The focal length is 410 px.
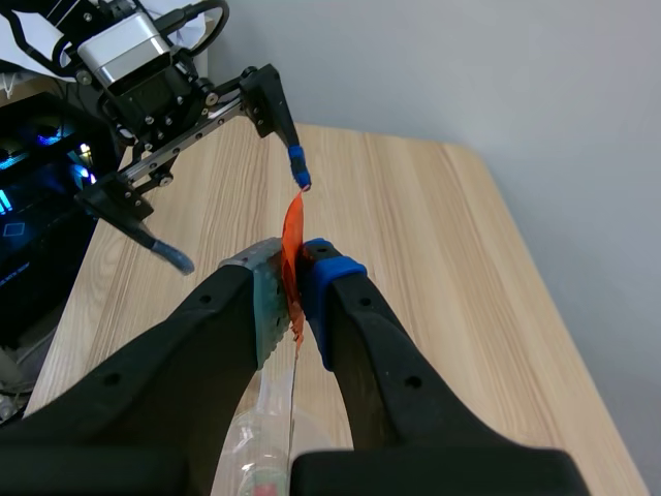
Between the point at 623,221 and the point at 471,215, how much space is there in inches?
11.60

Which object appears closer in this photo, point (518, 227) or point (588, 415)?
point (588, 415)

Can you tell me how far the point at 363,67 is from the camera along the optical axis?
76.0 cm

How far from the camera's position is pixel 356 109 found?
0.82 metres

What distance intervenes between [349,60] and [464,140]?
10.41 inches

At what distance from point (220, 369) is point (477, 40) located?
2.352ft

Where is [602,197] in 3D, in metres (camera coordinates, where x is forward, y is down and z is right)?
(0.698, -0.084, 0.465)

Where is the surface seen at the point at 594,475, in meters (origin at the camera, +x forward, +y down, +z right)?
(0.413, 0.238, 0.267)

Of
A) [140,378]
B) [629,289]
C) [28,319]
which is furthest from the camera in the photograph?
[28,319]

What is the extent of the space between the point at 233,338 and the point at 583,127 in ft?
2.42

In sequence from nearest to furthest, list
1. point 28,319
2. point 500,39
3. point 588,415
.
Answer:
point 588,415 → point 500,39 → point 28,319

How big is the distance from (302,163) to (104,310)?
0.29 metres

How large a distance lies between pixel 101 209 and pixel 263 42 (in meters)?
0.68

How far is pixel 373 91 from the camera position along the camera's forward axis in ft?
2.56

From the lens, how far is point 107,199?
0.27 metres

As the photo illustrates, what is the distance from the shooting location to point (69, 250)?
3.679 ft

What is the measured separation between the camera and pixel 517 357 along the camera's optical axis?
0.49 m

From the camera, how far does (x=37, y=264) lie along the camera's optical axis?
1021 millimetres

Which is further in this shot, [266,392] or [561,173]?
[561,173]

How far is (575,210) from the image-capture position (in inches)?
28.88

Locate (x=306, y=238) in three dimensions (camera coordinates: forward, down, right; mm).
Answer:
(543, -10, -41)

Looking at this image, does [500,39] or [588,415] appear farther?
[500,39]

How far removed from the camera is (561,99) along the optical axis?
646 mm
